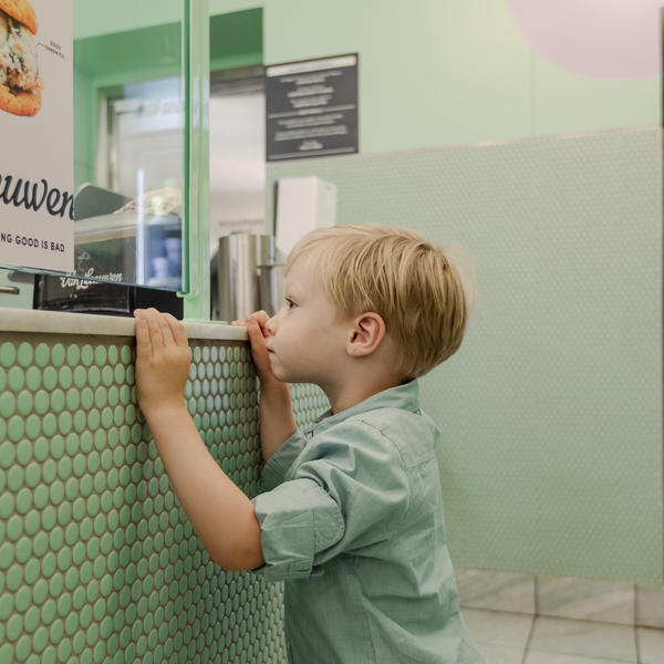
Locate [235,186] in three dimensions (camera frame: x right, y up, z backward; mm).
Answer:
(-421, 632, -3033)

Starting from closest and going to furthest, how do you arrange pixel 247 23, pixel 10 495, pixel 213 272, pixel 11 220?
pixel 10 495 → pixel 11 220 → pixel 213 272 → pixel 247 23

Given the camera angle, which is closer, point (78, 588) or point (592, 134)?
point (78, 588)

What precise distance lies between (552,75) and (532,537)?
137cm

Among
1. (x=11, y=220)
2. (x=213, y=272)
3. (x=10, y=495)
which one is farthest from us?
(x=213, y=272)

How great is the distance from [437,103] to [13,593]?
2.05m

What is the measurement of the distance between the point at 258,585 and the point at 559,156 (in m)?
1.60

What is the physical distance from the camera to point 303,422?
113cm

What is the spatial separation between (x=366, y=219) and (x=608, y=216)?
0.72 m

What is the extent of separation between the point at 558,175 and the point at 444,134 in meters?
0.39

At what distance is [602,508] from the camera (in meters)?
1.96

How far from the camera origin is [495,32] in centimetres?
217

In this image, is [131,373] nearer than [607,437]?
Yes

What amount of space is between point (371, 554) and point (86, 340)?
404mm

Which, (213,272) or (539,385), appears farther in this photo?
(539,385)

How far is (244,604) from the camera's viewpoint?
88 cm

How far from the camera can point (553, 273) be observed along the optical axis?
2035mm

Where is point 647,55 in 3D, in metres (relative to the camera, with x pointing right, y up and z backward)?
(0.92, 0.80, -2.03)

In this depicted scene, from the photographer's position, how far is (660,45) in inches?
79.5

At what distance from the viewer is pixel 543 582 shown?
2.06 metres

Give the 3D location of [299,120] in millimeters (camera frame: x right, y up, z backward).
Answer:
(-114, 740, -2438)

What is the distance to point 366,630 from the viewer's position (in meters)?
0.79

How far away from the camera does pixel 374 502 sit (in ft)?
2.34
